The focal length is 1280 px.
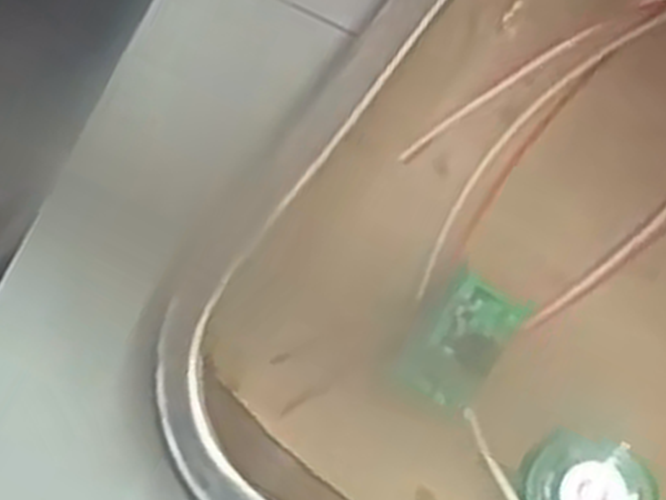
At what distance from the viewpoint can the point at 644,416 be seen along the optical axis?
30.1 centimetres

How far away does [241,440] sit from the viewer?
0.294 metres

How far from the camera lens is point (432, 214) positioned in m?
0.309

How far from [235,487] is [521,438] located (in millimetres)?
68

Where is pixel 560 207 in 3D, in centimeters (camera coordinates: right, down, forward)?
(5.4, -1.0, 30.9)

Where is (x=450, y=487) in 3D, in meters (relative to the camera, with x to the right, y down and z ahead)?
(0.026, 0.054, 0.300)

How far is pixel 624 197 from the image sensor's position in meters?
0.308

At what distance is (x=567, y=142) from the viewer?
0.310 metres

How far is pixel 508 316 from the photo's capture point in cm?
29.0

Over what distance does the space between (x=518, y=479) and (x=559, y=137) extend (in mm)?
81

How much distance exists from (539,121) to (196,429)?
11.0 cm

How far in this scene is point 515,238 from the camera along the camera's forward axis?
30.8 cm

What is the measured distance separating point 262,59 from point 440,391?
0.317 ft

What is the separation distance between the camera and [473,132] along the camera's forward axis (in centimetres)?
31.0

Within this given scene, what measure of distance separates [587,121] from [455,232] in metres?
0.042

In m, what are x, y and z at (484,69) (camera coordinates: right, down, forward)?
(0.036, -0.044, 0.309)

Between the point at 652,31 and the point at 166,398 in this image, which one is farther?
the point at 652,31

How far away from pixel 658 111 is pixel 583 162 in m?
0.022

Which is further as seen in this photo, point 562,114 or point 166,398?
point 562,114

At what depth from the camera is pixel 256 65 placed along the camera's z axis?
32.7cm

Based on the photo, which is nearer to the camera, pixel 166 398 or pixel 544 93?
pixel 166 398
